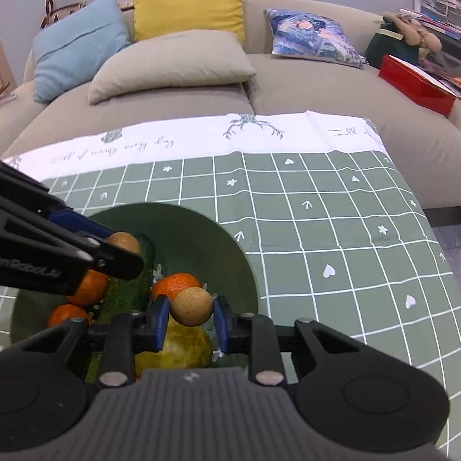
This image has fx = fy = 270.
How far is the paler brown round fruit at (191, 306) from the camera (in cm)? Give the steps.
Actual span ≈ 2.2 cm
Edges: (190, 287), (193, 327)
Span in pixels = √((193 − 190)² + (327 − 287)²) = 40 px
Depth = focal length × actual span ÷ span in pixels = 270 × 2.2 ÷ 40 = 14.8 cm
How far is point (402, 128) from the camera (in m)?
0.465
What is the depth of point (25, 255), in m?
0.080
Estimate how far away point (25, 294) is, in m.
0.196
